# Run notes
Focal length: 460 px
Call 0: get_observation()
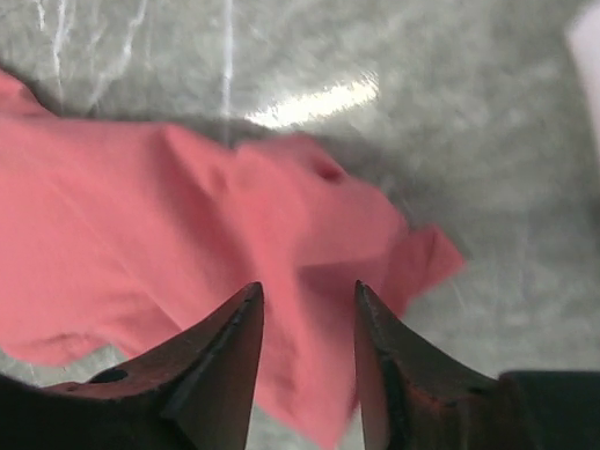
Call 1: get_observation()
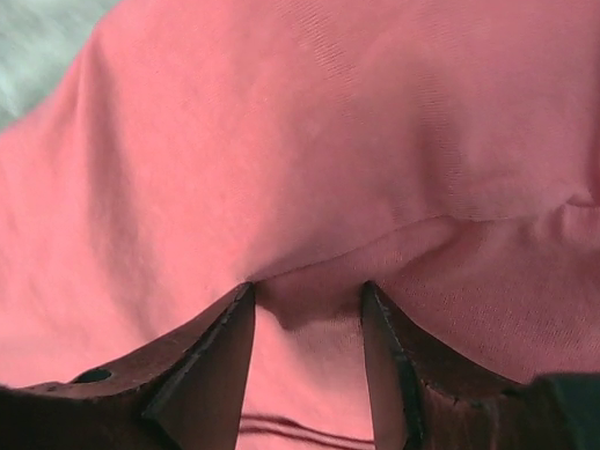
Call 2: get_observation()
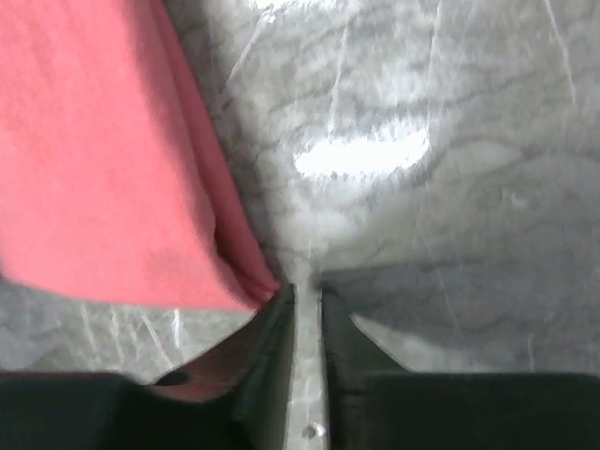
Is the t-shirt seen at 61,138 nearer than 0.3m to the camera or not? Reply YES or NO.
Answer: YES
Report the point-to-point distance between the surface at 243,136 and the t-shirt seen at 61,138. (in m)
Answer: 0.072
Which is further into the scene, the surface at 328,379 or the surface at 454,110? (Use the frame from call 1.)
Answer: surface at 328,379
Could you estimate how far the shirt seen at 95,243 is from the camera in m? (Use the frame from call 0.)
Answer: 0.231
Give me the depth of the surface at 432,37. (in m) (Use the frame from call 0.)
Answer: 0.178
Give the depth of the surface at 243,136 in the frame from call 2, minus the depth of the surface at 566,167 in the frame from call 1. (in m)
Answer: 0.028
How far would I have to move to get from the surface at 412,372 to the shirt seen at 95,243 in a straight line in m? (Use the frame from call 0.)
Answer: 0.196
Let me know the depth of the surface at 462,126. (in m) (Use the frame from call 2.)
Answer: 0.102
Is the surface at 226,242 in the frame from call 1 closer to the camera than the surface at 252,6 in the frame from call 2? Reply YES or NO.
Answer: NO
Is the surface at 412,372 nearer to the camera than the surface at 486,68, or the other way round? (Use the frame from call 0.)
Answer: surface at 412,372
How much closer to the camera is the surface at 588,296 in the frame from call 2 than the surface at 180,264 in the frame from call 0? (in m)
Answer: 0.087
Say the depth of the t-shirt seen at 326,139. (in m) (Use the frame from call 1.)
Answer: 0.128
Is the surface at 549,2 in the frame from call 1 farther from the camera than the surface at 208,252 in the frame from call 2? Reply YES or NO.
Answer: NO
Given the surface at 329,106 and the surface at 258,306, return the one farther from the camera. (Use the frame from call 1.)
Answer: surface at 258,306
